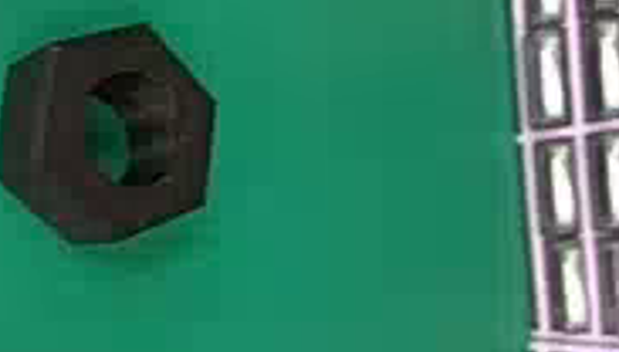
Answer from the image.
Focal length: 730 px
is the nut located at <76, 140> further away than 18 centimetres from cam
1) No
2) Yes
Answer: 2) Yes
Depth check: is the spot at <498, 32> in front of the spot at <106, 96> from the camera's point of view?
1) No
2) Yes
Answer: 1) No
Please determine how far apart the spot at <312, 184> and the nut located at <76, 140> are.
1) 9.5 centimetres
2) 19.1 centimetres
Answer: 2) 19.1 centimetres
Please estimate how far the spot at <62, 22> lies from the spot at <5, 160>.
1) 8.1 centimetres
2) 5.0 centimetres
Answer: 1) 8.1 centimetres
